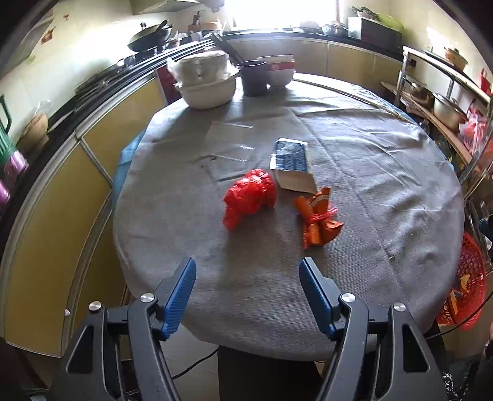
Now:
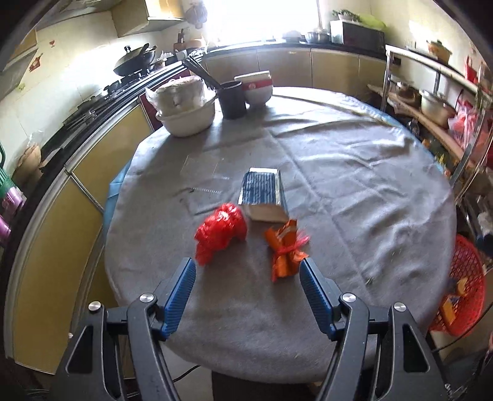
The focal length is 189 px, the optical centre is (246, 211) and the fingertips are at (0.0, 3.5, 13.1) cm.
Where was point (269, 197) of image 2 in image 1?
[301, 166]
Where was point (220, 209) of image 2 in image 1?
[250, 174]
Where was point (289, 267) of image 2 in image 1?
[321, 235]
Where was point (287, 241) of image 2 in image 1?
[318, 209]
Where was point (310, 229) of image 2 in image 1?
[336, 203]
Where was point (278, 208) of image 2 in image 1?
[307, 179]
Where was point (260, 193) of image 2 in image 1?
[292, 161]
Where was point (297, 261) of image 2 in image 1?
[331, 228]
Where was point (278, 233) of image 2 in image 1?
[309, 201]
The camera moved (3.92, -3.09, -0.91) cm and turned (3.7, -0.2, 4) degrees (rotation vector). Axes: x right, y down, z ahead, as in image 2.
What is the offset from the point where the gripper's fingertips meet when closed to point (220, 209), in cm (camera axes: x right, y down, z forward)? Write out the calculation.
In image 1: (250, 174)
Lens distortion: small
Without the rotation = (250, 174) rotated by (-3.7, 0.2, -4) degrees = (248, 186)
Disparity in x = 248 - 220 = 28 px
Pixels from centre = 248 - 246 = 2 px
Depth = (focal length * move right - pixels from centre * move ahead) / disparity = (189 * 3.92 - 2 * (-0.91)) / 28 = (740.88 - (-1.82)) / 28 = 742.7 / 28 = 26.5 cm
Right of the camera = (x - centre x) * depth / focal length = (220 - 246) * 26.5 / 189 = -3.6 cm
Down from the camera = (y - centre y) * depth / focal length = (209 - 211) * 26.5 / 189 = -0.3 cm
From the fingertips = (right, down, depth) - fingertips = (-3.6, -0.3, 26.5) - (0.0, 3.5, 13.1) = (-3.6, -3.8, 13.4) cm
If I closed now, would that point be between the fingertips? no
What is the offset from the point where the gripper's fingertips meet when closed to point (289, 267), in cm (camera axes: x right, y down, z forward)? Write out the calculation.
In image 1: (321, 235)
Lens distortion: too large to triangulate
Depth by eye: about 21.3 cm
Right of the camera: about 5.1 cm
Down from the camera: about 6.6 cm
From the fingertips = (right, down, depth) - fingertips = (5.1, 6.6, 21.3) - (0.0, 3.5, 13.1) = (5.1, 3.1, 8.2) cm
If I closed now, would that point be between the fingertips? no
